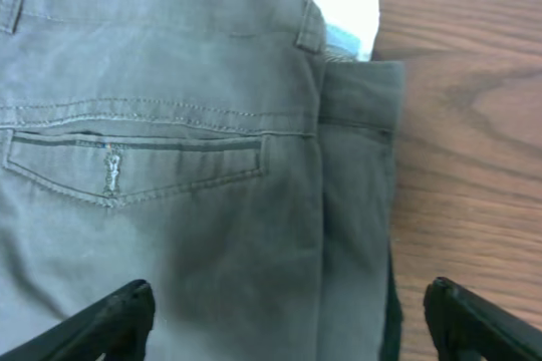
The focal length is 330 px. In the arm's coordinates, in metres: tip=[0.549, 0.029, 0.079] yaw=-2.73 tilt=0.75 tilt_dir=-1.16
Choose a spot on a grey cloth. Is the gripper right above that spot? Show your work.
Grey cloth: at (180, 153)
Going straight down, the gripper lands at: (287, 290)
Error right in the image ≈ -0.051 m
Error up in the image ≈ 0.059 m
Image right, in the arm's axes = (cos(yaw), sin(yaw)) = (cos(-2.73), sin(-2.73)) = (-0.916, -0.400)
Image up, in the arm's axes = (-sin(yaw), cos(yaw)) = (0.400, -0.916)
Move = error right × image right + error up × image up = -0.051 × (-0.916, -0.400) + 0.059 × (0.400, -0.916) = (0.070, -0.034) m
Goal = tip + move = (0.549, 0.029) + (0.070, -0.034) = (0.619, -0.005) m
Length of the move = √(0.070² + (-0.034)²) = 0.078 m
Lined up (within 0.02 m)? 0.078 ≥ 0.02, so no
